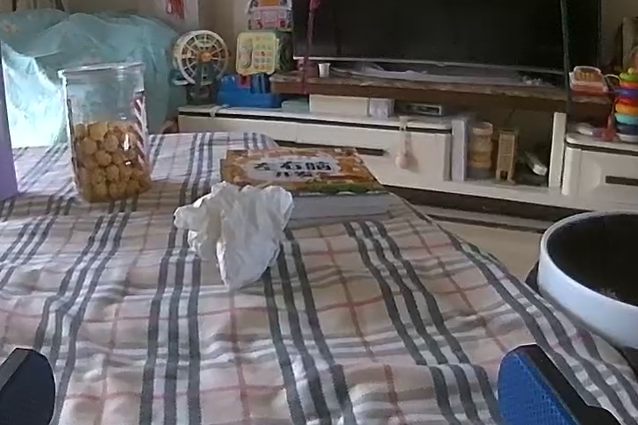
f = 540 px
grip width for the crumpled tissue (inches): 3.2
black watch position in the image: Black watch not found.
